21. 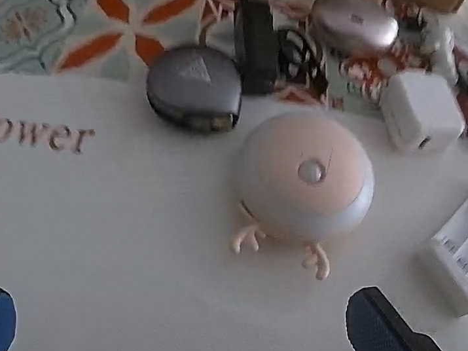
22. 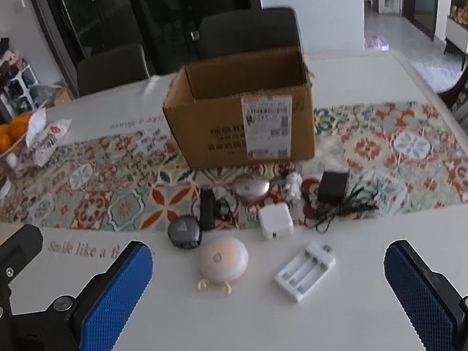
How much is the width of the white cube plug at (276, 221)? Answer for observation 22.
Somewhere near 4.6 cm.

